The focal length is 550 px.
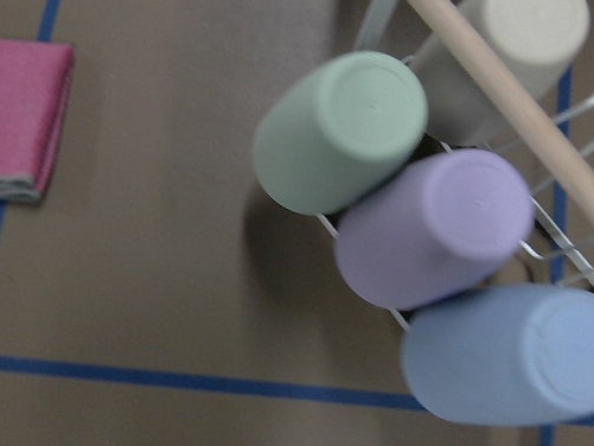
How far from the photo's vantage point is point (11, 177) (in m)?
0.380

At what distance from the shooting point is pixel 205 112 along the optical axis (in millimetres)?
410

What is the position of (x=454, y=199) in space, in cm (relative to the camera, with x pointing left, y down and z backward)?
(-7.0, -1.0, -23.9)

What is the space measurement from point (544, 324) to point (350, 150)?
113 millimetres

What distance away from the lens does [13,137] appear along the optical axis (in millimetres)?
385

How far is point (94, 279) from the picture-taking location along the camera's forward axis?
0.383 metres

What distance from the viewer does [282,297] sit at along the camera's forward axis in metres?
0.387

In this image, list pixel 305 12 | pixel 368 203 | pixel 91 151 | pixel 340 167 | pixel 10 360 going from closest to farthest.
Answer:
pixel 340 167 < pixel 368 203 < pixel 10 360 < pixel 91 151 < pixel 305 12

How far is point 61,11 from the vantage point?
420mm

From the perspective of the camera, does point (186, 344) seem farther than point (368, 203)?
Yes

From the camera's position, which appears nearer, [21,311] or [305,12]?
[21,311]

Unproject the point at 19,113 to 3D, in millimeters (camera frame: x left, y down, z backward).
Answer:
(195, -77, -388)

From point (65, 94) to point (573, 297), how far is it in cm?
35.6

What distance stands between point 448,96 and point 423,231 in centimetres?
9.1

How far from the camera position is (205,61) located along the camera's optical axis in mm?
418

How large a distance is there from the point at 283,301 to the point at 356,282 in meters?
0.090

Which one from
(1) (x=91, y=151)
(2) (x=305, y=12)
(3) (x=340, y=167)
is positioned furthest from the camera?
(2) (x=305, y=12)

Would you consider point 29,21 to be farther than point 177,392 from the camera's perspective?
Yes

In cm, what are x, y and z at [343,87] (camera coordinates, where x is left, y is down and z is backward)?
(-2.1, -6.2, -25.0)

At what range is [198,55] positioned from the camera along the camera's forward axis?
419mm

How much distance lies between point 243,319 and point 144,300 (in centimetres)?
7.0

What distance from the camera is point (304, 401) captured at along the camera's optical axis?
0.375 meters

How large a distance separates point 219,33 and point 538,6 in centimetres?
24.1
